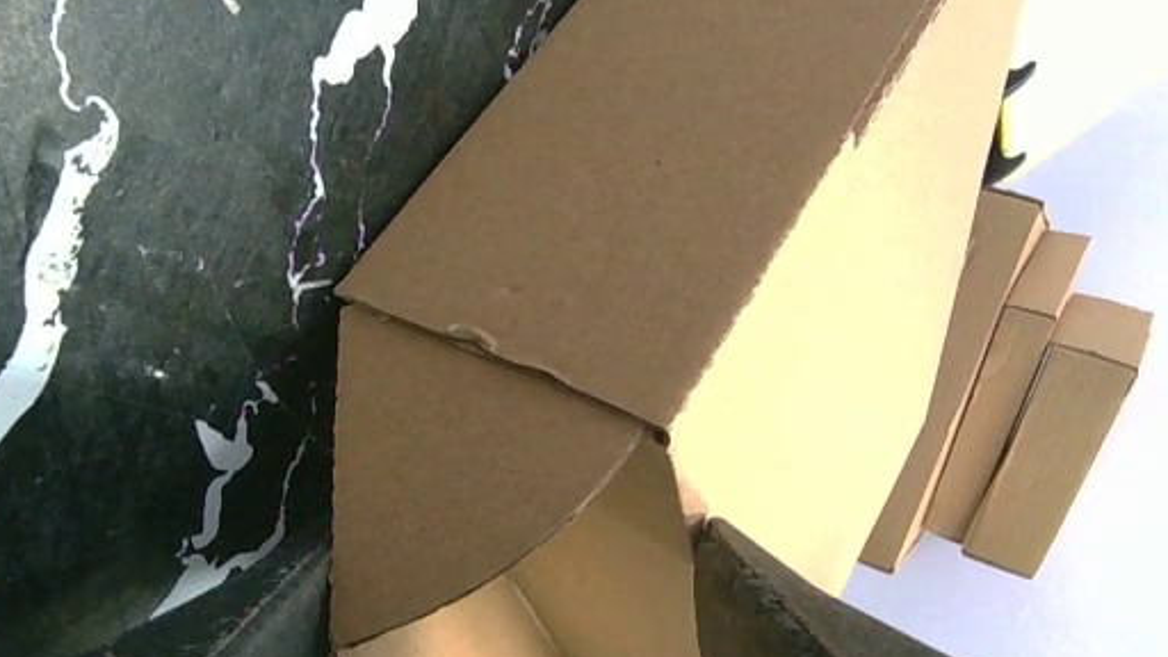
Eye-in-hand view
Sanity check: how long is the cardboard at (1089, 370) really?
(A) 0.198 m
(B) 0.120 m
A
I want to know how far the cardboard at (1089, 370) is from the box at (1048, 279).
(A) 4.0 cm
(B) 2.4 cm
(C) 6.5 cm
C
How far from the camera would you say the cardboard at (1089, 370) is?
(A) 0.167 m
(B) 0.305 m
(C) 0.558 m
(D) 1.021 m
C
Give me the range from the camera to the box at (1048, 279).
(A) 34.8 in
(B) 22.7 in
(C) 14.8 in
B
